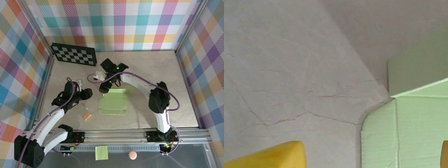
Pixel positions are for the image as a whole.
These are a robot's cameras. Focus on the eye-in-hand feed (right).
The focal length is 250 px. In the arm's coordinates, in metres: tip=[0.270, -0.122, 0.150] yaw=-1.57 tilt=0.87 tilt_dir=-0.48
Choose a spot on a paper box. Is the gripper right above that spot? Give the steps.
Paper box: at (445, 123)
Where the gripper would land: (294, 144)
Error right in the picture: about 0.162 m
Error up in the picture: about 0.018 m
Picture right, in the arm's axes = (cos(yaw), sin(yaw)) = (cos(-1.57), sin(-1.57)) = (0.001, -1.000)
Picture up, in the arm's axes = (-sin(yaw), cos(yaw)) = (1.000, 0.001)
Move = error right * picture right + error up * picture up = 0.162 * (0.001, -1.000) + 0.018 * (1.000, 0.001) = (0.018, -0.162) m
Target = tip + move = (0.270, -0.122) + (0.018, -0.162) = (0.288, -0.284) m
Distance to move = sqrt(0.018^2 + (-0.162)^2) = 0.163 m
Lined up (within 0.02 m)? 0.163 >= 0.02, so no
